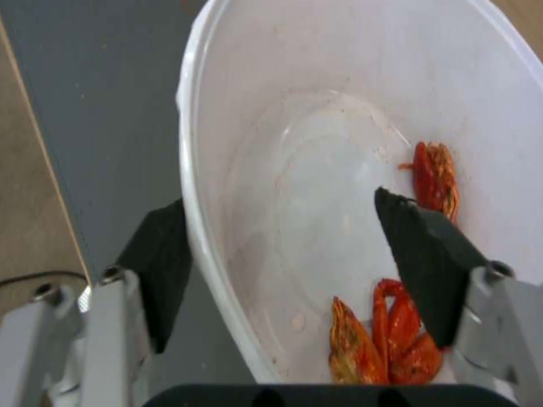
Find out if pixel (361, 362) is farther than 30 cm from the camera
True or false?
False
Which is nearer to the camera, would you say: pixel (414, 194) or pixel (214, 316)?
Pixel (214, 316)
Verify: pixel (383, 163) has smaller depth from the camera than pixel (395, 12). True or false?
False
At what distance from the camera does pixel (516, 250) appear (centimeters)? Roughly is fine.
Approx. 18 cm
Between pixel (383, 163) and pixel (395, 12), how far is it (centimeters)? Roughly is fine.
Approx. 9 cm
Tell me how far into the scene pixel (478, 125) sits, measured from the camera. Use centimeters. Roughly is fine.
Approx. 21 cm
How far is pixel (478, 125) from pixel (414, 194) (centimeters)? Roughly is fine.
Approx. 6 cm
